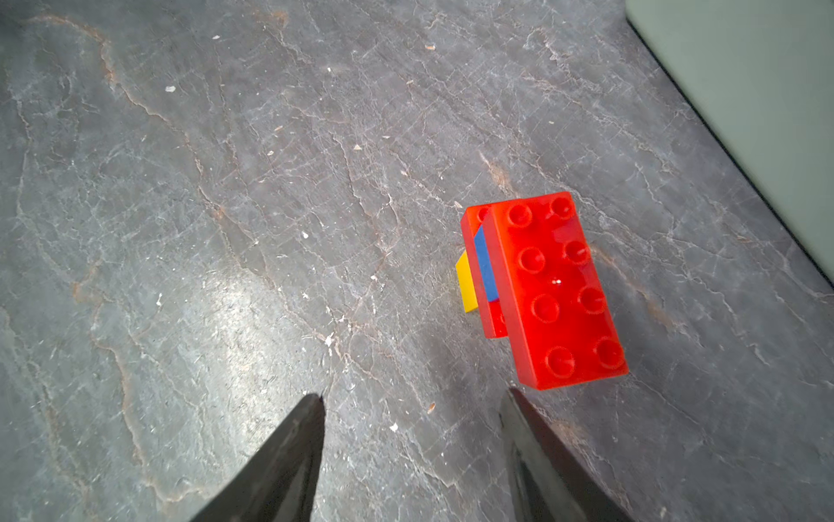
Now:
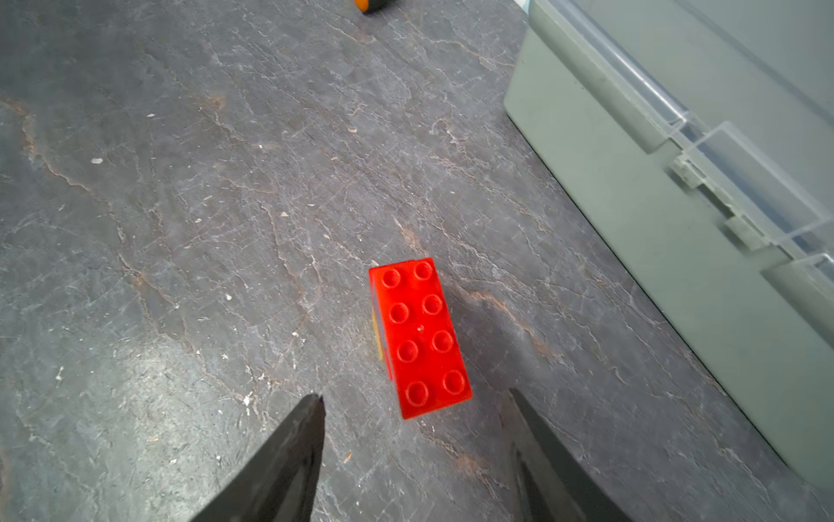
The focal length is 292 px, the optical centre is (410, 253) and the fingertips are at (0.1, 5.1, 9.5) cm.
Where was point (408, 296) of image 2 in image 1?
[544, 239]
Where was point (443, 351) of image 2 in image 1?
[593, 312]
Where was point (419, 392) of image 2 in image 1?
[562, 360]
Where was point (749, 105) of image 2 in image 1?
out of view
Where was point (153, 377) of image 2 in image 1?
[240, 310]
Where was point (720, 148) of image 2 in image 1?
out of view
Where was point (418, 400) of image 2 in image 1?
[562, 371]
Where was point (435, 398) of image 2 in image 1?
[579, 369]
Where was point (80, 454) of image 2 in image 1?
[183, 374]
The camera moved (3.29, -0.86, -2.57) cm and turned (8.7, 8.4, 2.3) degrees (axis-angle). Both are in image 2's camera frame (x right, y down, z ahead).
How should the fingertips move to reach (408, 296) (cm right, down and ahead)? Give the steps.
Same point in image 1: (544, 239)
Lens distortion: small
Without the rotation = (544, 239) rotated by (-8.7, -8.4, -2.3) degrees = (496, 279)
Shift in x = 496 − 408 = 88 px
Pixels from centre = 496 − 410 = 86 px
Depth = (focal length × move right − pixels from centre × move ahead) ÷ shift = (292 × 3.29 − 86 × (-2.57)) ÷ 88 = (960.68 − (-221.02)) ÷ 88 = 1181.7 ÷ 88 = 13.4 cm
Right of the camera = (x − centre x) × depth ÷ focal length = (408 − 410) × 13.4 ÷ 292 = -0.1 cm
Down from the camera = (y − centre y) × depth ÷ focal length = (296 − 253) × 13.4 ÷ 292 = 2.0 cm
Offset = (right, down, depth) − fingertips = (-0.1, 2.0, 13.4) − (0.1, 5.1, 9.5) = (-0.2, -3.1, 3.9) cm
Between the fingers? no
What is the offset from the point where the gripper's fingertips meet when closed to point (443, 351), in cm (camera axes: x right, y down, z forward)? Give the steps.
Same point in image 1: (593, 312)
Lens distortion: small
Without the rotation = (593, 312) rotated by (-8.7, -8.4, -2.3) degrees = (547, 347)
Shift in x = 547 − 443 = 104 px
Pixels from centre = 547 − 410 = 137 px
Depth = (focal length × move right − pixels from centre × move ahead) ÷ shift = (292 × 3.29 − 137 × (-2.57)) ÷ 104 = (960.68 − (-352.09)) ÷ 104 = 1312.77 ÷ 104 = 12.6 cm
Right of the camera ≈ 1.4 cm
Down from the camera ≈ 3.9 cm
Offset = (right, down, depth) − fingertips = (1.4, 3.9, 12.6) − (0.1, 5.1, 9.5) = (1.3, -1.2, 3.1) cm
Between the fingers? no
